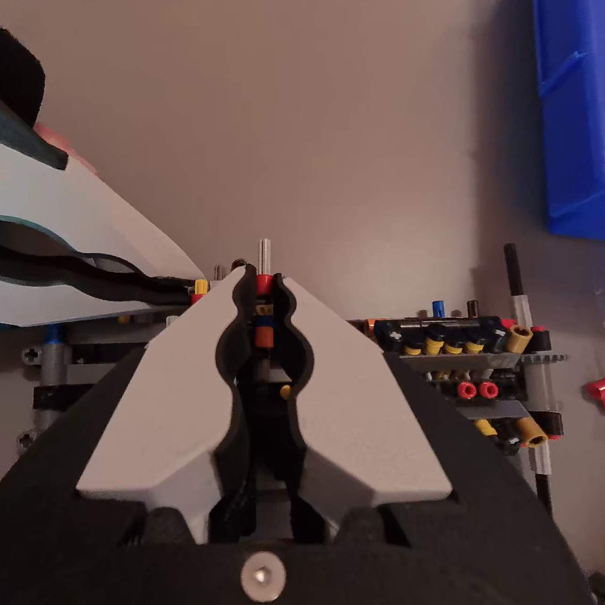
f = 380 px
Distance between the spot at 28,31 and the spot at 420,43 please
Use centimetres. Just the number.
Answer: 21.1
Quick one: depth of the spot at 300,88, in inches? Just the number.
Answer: 8.1
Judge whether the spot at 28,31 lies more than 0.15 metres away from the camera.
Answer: yep
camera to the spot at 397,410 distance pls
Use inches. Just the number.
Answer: 3.2
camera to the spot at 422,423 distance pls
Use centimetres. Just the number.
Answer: 7.8
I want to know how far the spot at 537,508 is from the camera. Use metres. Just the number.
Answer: 0.065
